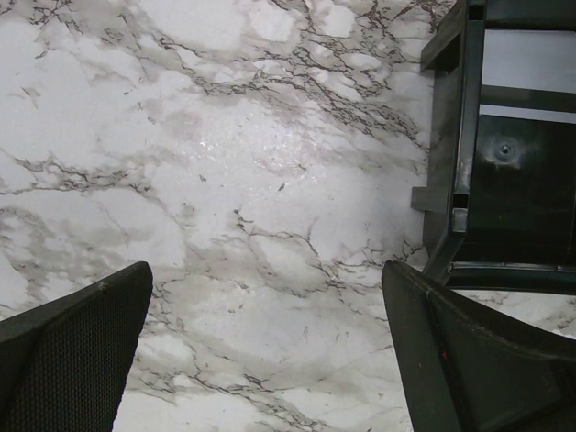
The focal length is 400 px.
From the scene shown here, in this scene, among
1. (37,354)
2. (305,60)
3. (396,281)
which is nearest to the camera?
(37,354)

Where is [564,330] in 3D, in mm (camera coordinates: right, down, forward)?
(192, 80, 273)

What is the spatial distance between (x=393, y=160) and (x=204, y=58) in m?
0.15

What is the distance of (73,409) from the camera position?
0.303ft

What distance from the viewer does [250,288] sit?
28.3 centimetres

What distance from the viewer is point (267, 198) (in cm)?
27.8

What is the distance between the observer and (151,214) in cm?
28.3

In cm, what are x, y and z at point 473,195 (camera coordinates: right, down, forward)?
(12.5, -1.4, 26.8)

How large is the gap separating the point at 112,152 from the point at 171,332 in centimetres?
13.6

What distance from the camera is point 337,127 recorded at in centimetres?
27.2

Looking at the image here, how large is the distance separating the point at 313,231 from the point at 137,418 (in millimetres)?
193

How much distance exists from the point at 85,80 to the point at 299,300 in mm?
216

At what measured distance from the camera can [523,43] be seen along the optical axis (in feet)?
0.85

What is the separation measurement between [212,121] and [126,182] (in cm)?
7.5

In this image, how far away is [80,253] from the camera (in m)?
0.29

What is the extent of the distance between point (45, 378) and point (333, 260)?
8.40 inches

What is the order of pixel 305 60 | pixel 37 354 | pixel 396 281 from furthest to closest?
pixel 305 60 > pixel 396 281 > pixel 37 354

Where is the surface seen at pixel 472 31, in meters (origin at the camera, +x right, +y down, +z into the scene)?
(0.086, -0.086, 0.186)

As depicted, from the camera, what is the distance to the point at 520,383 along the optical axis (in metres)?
0.07

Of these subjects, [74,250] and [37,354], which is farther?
[74,250]

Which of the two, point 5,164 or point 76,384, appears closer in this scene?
point 76,384

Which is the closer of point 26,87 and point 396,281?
point 396,281

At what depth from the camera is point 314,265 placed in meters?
0.28
